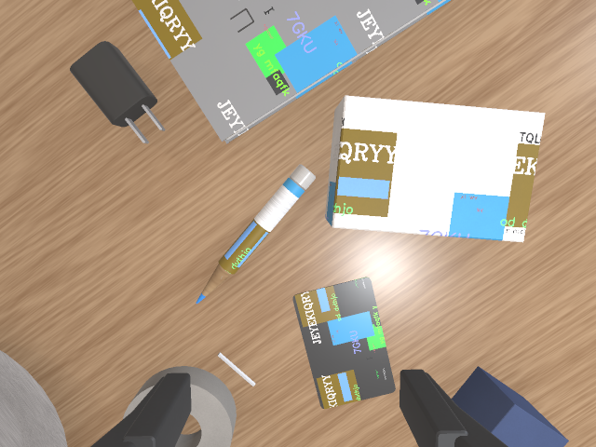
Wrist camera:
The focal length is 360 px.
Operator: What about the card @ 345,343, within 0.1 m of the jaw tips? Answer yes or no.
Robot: no
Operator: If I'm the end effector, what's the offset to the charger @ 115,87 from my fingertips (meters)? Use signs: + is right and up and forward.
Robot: (-0.100, +0.129, +0.086)
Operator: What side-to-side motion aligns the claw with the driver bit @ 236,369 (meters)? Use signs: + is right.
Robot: -0.040
